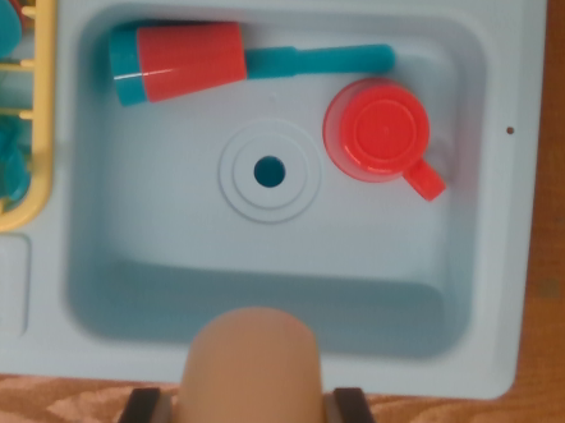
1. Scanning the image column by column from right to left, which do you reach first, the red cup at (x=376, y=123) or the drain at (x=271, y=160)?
The red cup.
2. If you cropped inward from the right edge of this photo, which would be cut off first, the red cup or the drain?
The red cup.
